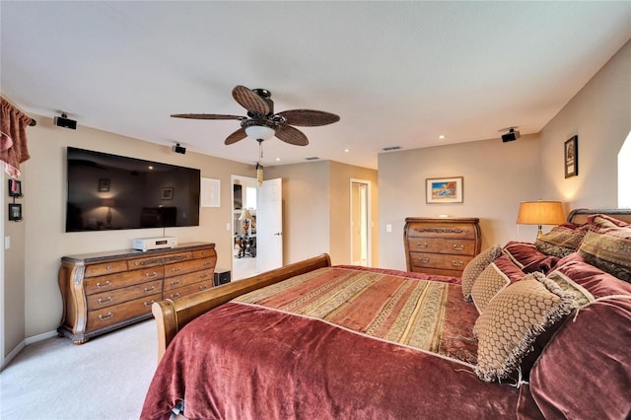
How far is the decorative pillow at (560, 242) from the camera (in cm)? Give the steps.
Opposite edges: (539, 251), (587, 225)
Real span ≈ 35.3 cm
Span in pixels = √((587 − 539)² + (251 − 225)²) = 55 px
Focal length ≈ 260 px
Distance = focal length × real span / span in pixels = 260 × 35.3 / 55 = 166.9 cm
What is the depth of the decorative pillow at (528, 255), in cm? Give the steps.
Opposite edges: (505, 244), (551, 269)
Real span ≈ 33.6 cm
Span in pixels = √((551 − 505)² + (269 − 244)²) = 52 px
Distance = focal length × real span / span in pixels = 260 × 33.6 / 52 = 168.0 cm
